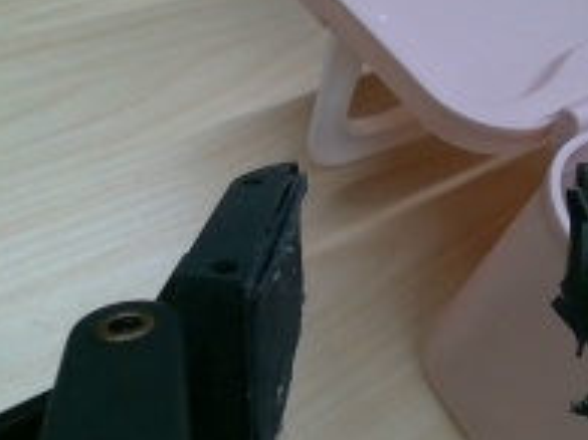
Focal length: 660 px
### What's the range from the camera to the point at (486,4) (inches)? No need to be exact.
about 10 inches

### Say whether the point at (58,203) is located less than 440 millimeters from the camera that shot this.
yes

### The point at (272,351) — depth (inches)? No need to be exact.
about 3 inches

